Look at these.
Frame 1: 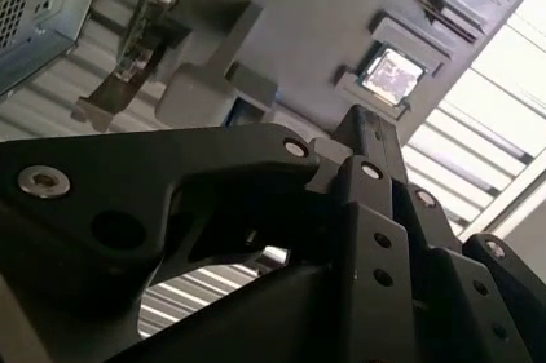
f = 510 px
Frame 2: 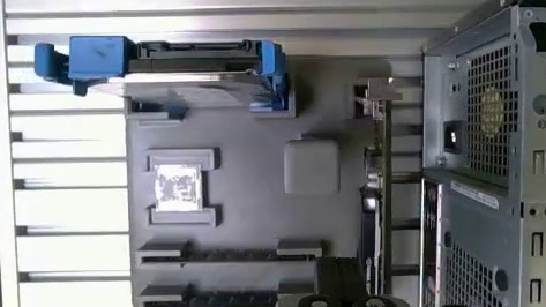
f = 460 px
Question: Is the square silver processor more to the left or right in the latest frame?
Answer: Left

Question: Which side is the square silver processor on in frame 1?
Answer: Right

